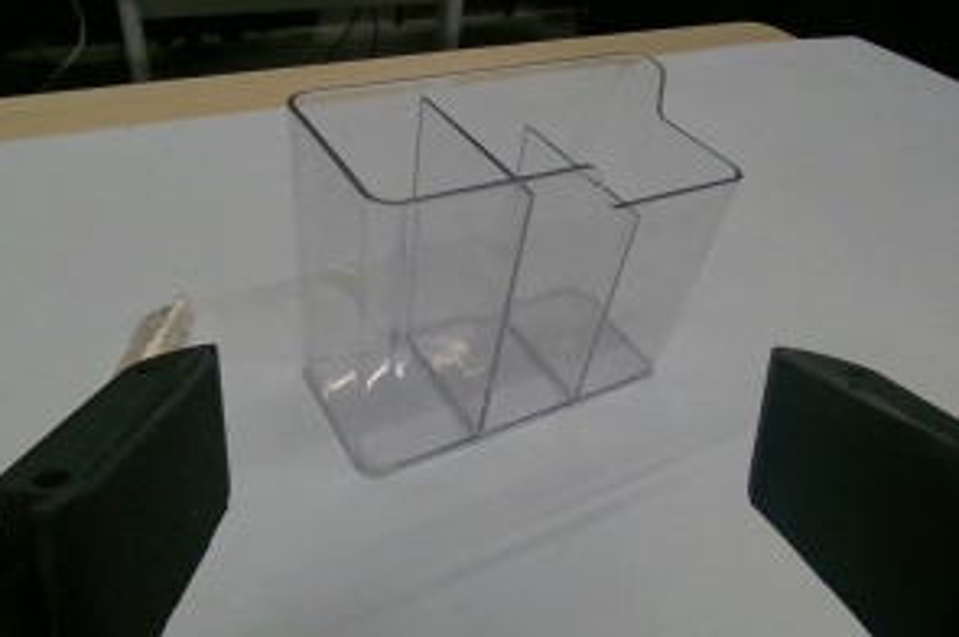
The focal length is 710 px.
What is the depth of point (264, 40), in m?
1.926
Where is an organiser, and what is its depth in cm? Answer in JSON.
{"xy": [508, 196], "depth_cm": 17.0}
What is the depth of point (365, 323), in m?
0.181
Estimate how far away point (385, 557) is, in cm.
20.7
